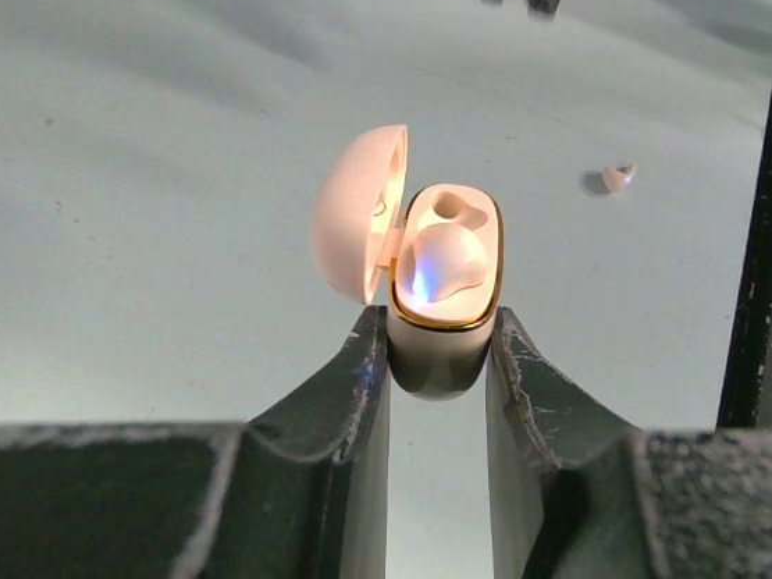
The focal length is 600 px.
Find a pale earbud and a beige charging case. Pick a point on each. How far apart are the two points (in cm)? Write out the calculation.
Pale earbud: pixel (447, 245), depth: about 11.2 cm
Beige charging case: pixel (360, 244), depth: about 11.6 cm
Offset across the image: about 1.7 cm
Depth offset = 11.6 - 11.2 = 0.4 cm
Straight-line distance = sqrt(offset across the image^2 + depth offset^2) = sqrt(1.7^2 + 0.4^2) = 1.7 cm
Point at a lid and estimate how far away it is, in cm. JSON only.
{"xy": [360, 195], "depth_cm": 11.9}
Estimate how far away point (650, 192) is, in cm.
42.5
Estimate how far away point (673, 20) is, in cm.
49.3
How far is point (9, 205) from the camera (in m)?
0.344
